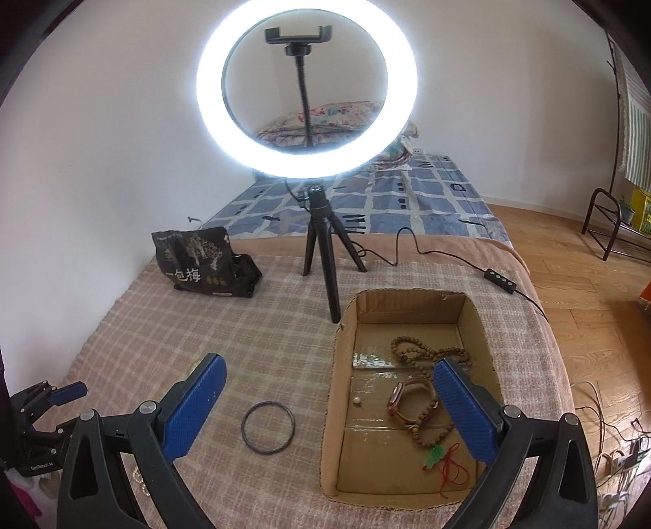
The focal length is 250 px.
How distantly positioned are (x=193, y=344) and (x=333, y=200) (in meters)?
0.62

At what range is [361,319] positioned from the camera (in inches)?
14.44

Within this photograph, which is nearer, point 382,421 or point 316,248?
point 382,421

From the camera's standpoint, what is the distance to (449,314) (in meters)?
0.33

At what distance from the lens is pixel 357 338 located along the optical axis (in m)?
0.35

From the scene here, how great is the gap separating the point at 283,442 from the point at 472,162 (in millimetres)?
1698

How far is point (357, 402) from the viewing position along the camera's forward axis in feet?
0.90

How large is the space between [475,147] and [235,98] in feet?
4.56

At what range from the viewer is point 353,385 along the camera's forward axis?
11.58 inches

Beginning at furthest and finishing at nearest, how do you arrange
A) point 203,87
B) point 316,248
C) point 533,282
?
point 533,282 > point 316,248 > point 203,87

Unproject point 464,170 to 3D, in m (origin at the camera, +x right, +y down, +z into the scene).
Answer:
(0.874, -0.721, 1.314)

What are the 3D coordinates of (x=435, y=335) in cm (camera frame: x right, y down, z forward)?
(15.5, 7.6, 33.1)

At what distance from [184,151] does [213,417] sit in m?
0.85

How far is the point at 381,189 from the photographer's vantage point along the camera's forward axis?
85.5 cm

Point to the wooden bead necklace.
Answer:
(423, 354)

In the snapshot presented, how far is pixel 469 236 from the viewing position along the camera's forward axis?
0.55 meters

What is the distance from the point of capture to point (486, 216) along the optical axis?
63.1 cm

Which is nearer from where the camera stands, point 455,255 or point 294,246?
point 455,255
